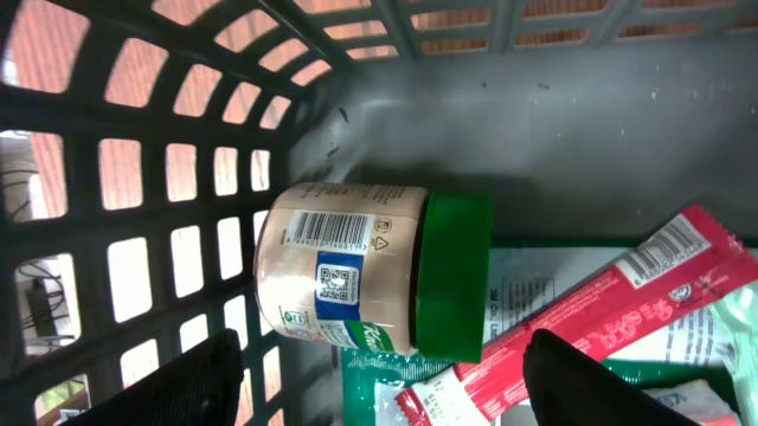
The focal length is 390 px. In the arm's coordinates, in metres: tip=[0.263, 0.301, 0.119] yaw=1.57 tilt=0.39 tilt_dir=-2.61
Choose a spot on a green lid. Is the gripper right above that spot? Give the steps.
Green lid: pixel (454, 260)
Going straight down, the gripper lands at: (398, 304)
Error right in the picture ≈ 0.017 m
Error up in the picture ≈ 0.015 m
Picture right, in the arm's axes = (cos(yaw), sin(yaw)) = (cos(1.57), sin(1.57)) = (0.001, 1.000)
Picture up, in the arm's axes = (-sin(yaw), cos(yaw)) = (-1.000, 0.001)
Move = error right × picture right + error up × picture up = 0.017 × (0.001, 1.000) + 0.015 × (-1.000, 0.001) = (-0.015, 0.017) m
Goal = tip + move = (0.263, 0.301) + (-0.015, 0.017) = (0.248, 0.318) m
Distance to move = √((-0.015)² + 0.017²) = 0.023 m
Lined up (within 0.02 m)? 0.023 ≥ 0.02, so no
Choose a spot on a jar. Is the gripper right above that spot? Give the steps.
Jar: pixel (372, 253)
Going straight down, the gripper lands at: (398, 304)
Error right in the picture ≈ -0.010 m
Error up in the picture ≈ 0.016 m
Picture right, in the arm's axes = (cos(yaw), sin(yaw)) = (cos(1.57), sin(1.57)) = (0.001, 1.000)
Picture up, in the arm's axes = (-sin(yaw), cos(yaw)) = (-1.000, 0.001)
Move = error right × picture right + error up × picture up = -0.010 × (0.001, 1.000) + 0.016 × (-1.000, 0.001) = (-0.016, -0.010) m
Goal = tip + move = (0.263, 0.301) + (-0.016, -0.010) = (0.247, 0.291) m
Distance to move = √((-0.016)² + (-0.010)²) = 0.019 m
Lined up (within 0.02 m)? 0.019 < 0.02, so yes
